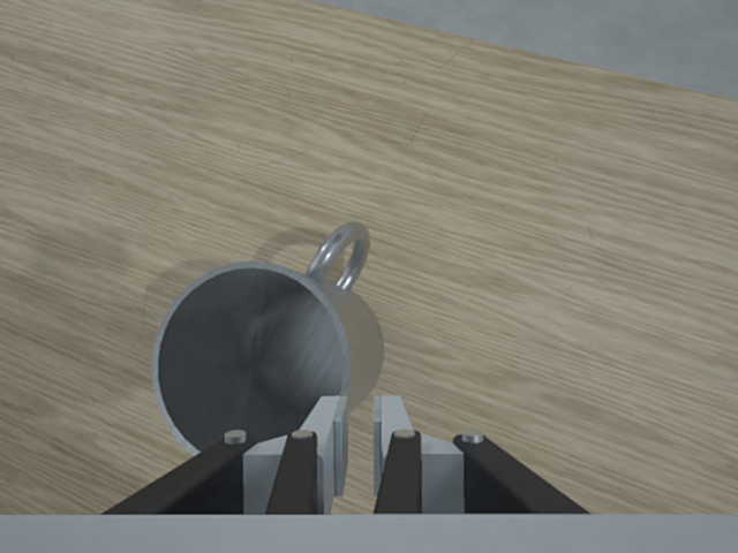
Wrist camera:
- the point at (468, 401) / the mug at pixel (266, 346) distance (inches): 5
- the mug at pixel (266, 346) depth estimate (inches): 12
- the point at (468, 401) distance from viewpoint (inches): 11
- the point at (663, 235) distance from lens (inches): 11
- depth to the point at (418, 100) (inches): 12
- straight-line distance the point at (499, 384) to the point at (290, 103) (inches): 9
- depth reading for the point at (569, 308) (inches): 11
